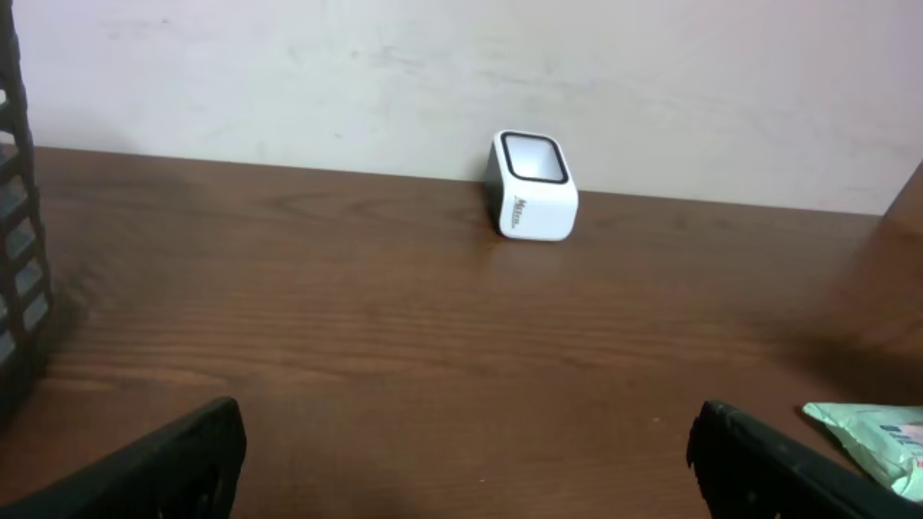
[INFO] offset from gripper axis to the crinkled snack packet @ <876, 430>: right by 11.5 inches, down by 7.1 inches
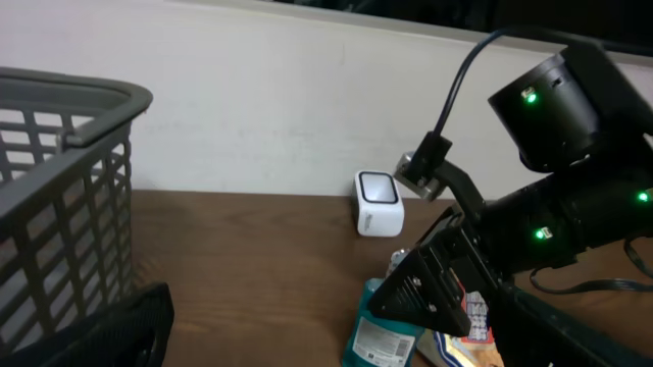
[INFO] offset from gripper axis to the blue bottle @ <384, 337>: right by 2.2 inches, down by 8.6 inches
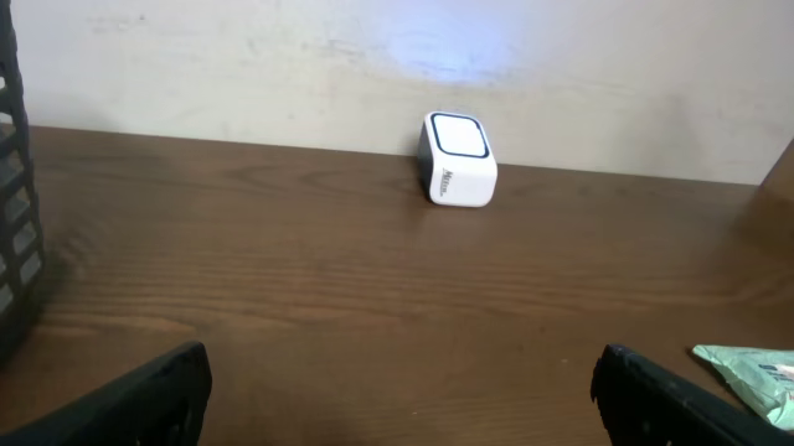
[INFO] offset from gripper axis to the crinkled snack packet @ <757, 369>: right by 11.6 inches, down by 7.1 inches
